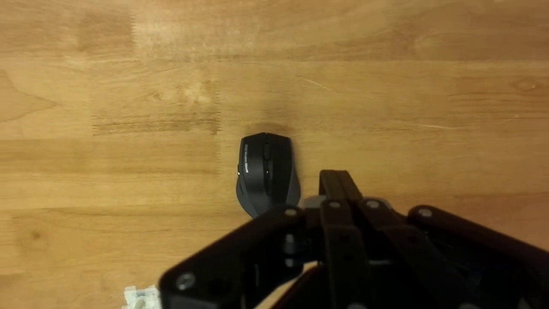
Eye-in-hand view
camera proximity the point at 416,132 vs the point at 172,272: point at 172,272
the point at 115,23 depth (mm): 318
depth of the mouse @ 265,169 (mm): 331
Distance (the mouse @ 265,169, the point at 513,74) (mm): 297
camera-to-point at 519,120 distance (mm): 365
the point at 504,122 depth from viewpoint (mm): 364
